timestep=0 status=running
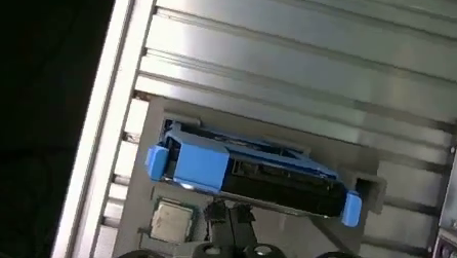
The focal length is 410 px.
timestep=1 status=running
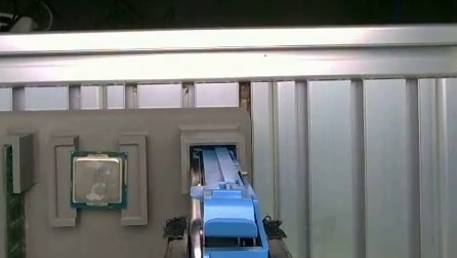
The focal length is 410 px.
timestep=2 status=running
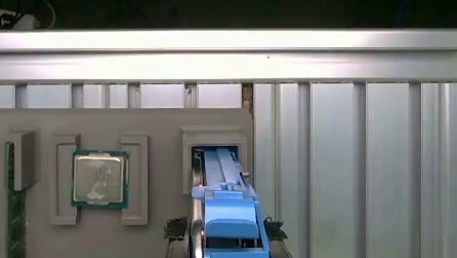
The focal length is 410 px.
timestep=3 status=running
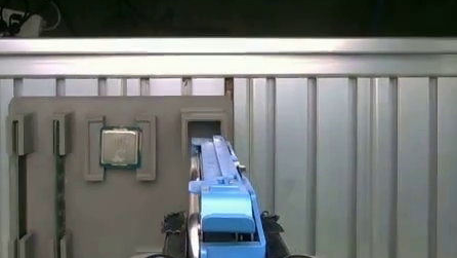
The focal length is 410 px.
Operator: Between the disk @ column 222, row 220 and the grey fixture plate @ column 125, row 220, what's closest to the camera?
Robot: the disk
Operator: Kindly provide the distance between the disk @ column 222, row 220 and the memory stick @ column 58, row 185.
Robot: 25.7 cm
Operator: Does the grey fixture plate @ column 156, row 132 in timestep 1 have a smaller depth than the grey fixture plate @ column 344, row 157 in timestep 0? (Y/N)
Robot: Y
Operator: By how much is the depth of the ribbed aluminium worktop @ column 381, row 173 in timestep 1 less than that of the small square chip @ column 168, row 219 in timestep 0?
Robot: 6.4 cm
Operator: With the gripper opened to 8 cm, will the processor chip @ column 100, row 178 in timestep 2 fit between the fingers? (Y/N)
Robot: Y
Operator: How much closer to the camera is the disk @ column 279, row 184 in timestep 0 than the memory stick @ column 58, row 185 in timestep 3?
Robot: 13.6 cm
